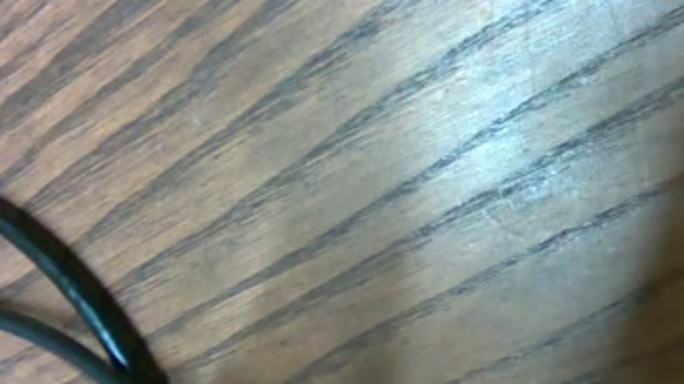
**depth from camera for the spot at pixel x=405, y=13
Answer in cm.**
10.1 cm.

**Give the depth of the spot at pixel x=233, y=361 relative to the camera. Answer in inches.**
4.7 in.

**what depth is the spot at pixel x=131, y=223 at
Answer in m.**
0.126 m.

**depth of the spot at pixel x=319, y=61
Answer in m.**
0.108 m.

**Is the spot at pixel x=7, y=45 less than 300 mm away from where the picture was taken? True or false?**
True.

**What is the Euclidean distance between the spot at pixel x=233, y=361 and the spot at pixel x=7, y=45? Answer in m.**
0.067 m.

